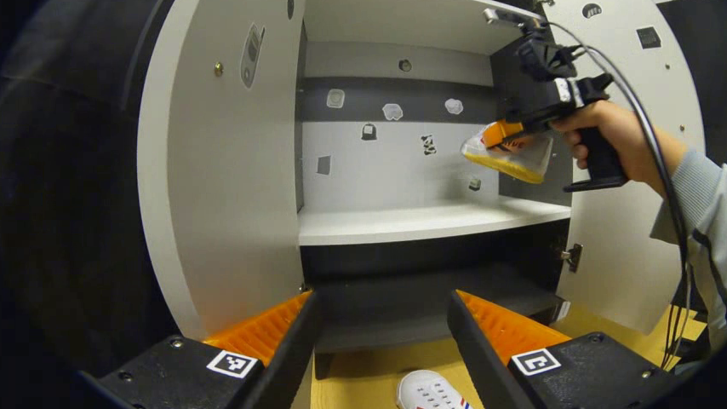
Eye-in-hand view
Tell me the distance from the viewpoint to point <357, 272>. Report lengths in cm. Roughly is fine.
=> 65 cm
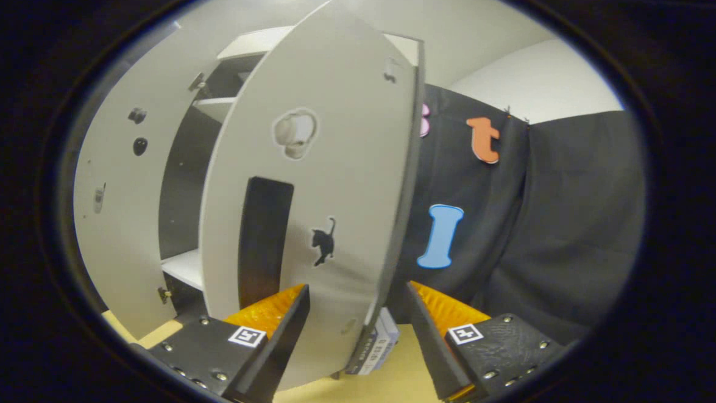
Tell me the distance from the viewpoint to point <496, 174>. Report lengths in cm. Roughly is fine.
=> 75 cm
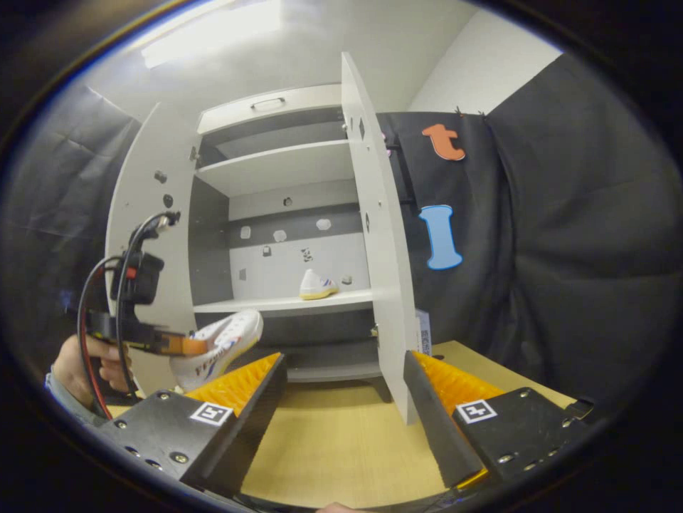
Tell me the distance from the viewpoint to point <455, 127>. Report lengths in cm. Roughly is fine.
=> 95 cm
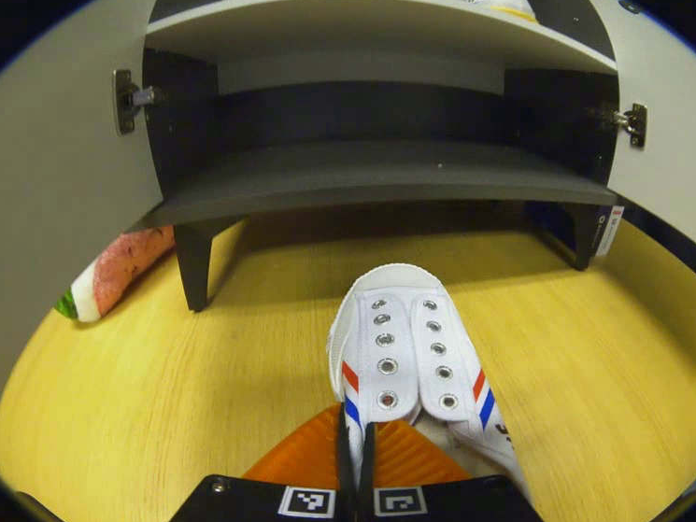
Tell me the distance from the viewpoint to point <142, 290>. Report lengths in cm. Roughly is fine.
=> 31 cm
